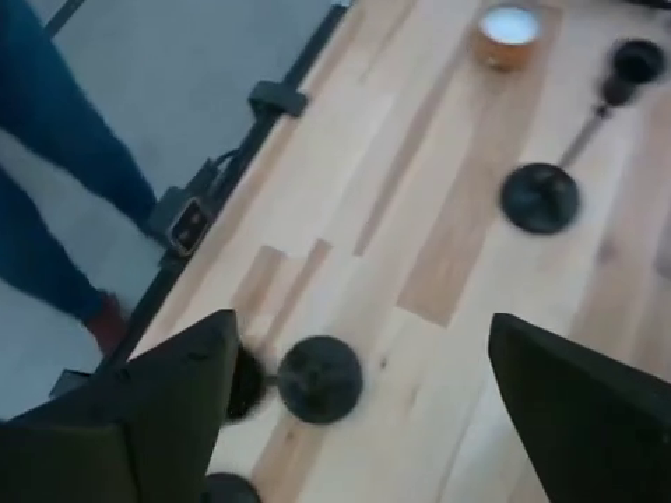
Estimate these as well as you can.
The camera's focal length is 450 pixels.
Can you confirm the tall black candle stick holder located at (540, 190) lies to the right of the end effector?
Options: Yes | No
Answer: Yes
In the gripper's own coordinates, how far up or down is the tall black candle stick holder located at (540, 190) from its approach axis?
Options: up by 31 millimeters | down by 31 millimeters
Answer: down by 31 millimeters
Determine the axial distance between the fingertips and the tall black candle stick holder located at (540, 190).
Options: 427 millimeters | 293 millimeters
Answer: 293 millimeters
